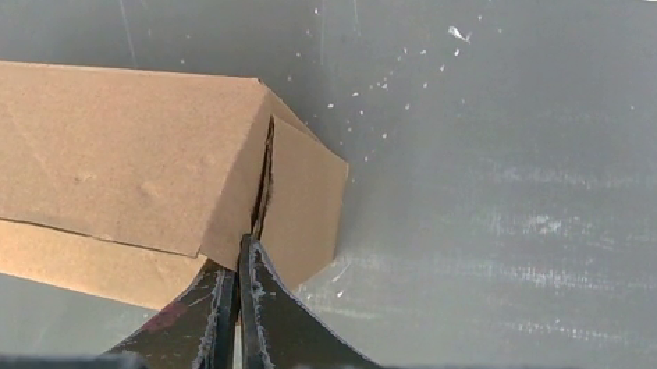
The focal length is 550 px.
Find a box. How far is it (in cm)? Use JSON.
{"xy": [91, 180], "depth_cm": 14.7}
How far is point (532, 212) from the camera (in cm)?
29.6
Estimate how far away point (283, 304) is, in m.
0.100
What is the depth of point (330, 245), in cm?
30.6
